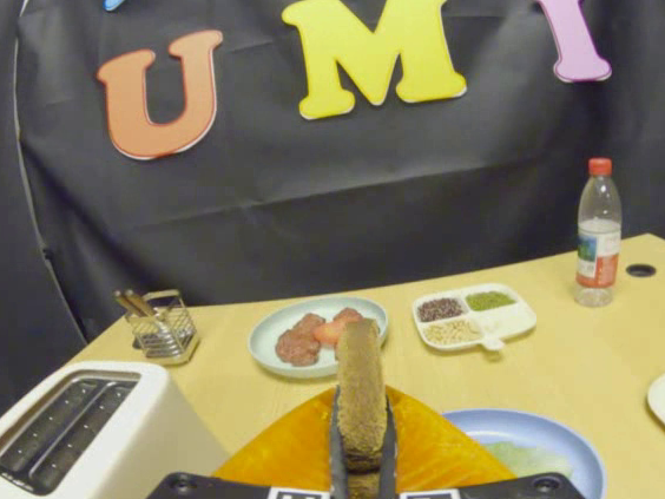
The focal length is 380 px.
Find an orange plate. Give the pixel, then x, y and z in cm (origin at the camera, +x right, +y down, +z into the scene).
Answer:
[438,458], at (2.6, 6.6, 8.6)

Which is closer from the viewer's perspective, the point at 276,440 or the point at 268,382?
the point at 276,440

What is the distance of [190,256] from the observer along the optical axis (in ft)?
2.658

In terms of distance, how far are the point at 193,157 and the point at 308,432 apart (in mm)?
768

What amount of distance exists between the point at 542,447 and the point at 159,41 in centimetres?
103.4

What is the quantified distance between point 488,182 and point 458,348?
0.475m

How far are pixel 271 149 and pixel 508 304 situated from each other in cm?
56.5

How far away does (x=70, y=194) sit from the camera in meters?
0.737

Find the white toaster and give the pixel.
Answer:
(84,450)

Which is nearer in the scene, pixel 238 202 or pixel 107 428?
pixel 107 428

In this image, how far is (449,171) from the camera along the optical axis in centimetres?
75.1

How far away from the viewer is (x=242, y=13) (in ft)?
2.190

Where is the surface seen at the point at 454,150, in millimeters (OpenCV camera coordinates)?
(252, -236, 739)

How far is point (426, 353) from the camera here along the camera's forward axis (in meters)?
0.453

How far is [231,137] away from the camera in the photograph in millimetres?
749

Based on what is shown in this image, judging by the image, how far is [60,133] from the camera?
696 mm

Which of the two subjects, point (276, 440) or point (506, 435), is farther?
point (506, 435)

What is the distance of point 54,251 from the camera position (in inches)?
30.14

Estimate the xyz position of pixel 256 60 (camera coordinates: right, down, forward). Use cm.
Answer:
(-17.5, -45.3, 70.4)
